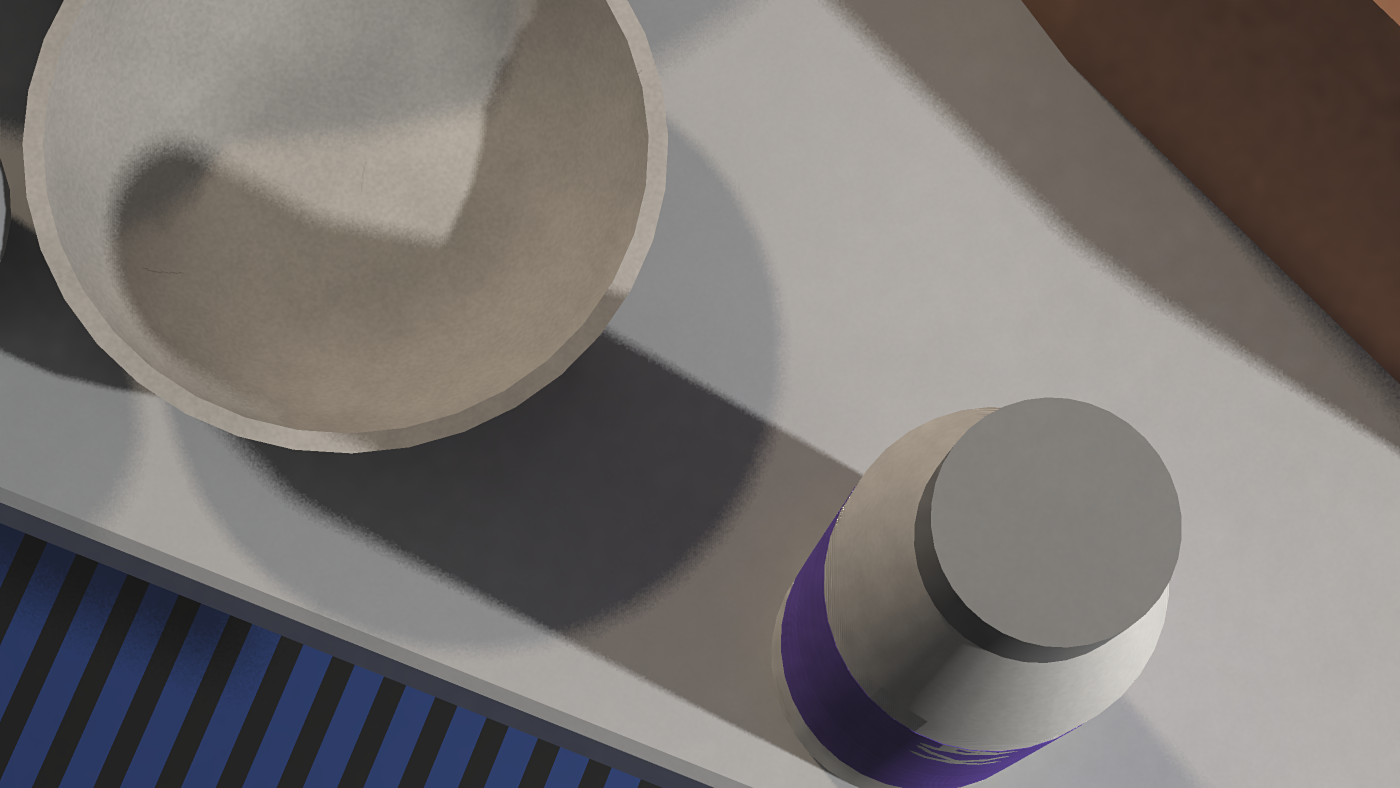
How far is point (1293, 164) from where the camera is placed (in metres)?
0.434

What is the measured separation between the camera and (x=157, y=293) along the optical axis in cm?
43.7

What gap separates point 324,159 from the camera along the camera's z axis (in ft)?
1.482

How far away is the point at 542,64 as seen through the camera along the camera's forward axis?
451mm

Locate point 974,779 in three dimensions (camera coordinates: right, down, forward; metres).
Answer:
(0.040, 0.056, 0.414)

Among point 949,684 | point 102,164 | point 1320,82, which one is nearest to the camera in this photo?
point 949,684

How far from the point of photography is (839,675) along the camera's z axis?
1.254ft

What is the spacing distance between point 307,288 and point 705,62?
0.248 ft

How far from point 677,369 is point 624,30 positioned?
5.5 cm

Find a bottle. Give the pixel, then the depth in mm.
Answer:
(978, 595), 331 mm

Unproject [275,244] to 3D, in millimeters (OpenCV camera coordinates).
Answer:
(-67, -24, 448)

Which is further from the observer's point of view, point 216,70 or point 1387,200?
point 216,70

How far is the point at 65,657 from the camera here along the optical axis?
4.499ft

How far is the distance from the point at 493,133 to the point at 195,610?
0.962m

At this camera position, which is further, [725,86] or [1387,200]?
[725,86]

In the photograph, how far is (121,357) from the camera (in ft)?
1.369

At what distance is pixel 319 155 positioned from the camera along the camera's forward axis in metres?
0.452

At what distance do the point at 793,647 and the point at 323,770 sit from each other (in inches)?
38.81
